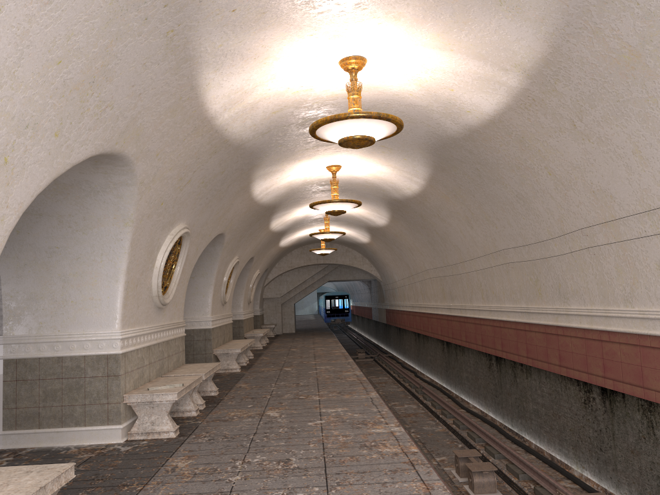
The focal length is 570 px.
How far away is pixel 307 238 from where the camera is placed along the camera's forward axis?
2259 cm

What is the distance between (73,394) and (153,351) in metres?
1.47

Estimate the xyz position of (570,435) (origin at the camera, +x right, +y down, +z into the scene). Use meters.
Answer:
(3.34, 2.61, 7.95)

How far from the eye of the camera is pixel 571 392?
25.8ft

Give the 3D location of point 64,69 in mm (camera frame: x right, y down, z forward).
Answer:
(-1697, -1133, 3648)

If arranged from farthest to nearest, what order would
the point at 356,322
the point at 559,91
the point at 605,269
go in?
the point at 356,322 → the point at 605,269 → the point at 559,91

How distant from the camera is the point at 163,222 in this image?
7239mm

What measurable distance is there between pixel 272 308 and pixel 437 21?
22200 mm

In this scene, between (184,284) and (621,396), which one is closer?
(621,396)

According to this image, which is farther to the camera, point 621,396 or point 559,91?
point 621,396

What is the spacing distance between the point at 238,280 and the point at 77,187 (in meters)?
12.6

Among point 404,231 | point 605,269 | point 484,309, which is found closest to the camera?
point 605,269

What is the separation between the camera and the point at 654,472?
5998 millimetres

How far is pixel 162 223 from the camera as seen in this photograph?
7.23 m

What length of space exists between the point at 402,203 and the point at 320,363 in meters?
4.16

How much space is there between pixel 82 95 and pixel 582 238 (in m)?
5.61

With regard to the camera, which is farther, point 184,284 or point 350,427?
point 184,284

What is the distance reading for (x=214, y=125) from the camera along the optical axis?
643cm

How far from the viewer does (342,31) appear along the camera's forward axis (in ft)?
17.8

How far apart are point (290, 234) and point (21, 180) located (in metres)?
15.5

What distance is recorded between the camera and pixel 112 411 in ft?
20.8

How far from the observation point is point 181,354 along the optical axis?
941 cm

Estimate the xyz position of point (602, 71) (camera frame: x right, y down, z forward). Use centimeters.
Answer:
(229, -148, 478)
